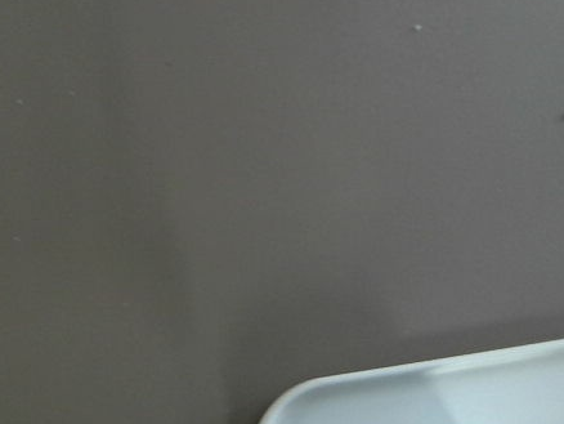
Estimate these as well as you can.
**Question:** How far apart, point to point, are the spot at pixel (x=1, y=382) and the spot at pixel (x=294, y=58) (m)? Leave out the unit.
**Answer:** 0.178

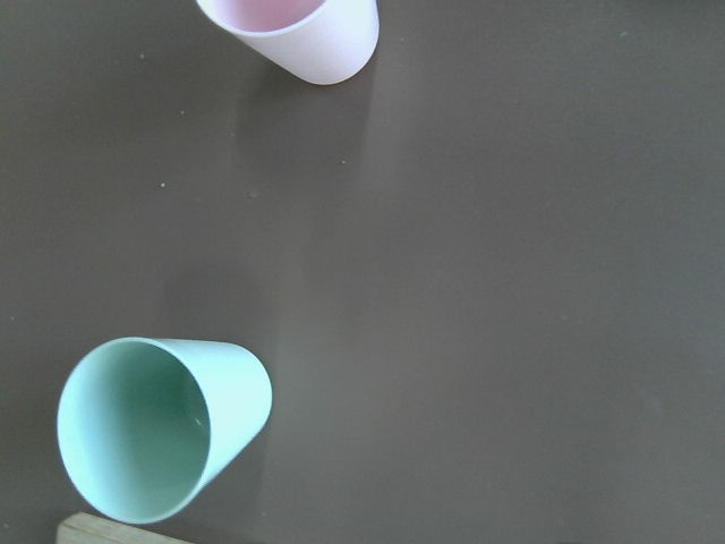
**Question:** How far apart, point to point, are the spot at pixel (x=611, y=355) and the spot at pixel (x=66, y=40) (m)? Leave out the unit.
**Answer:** 0.373

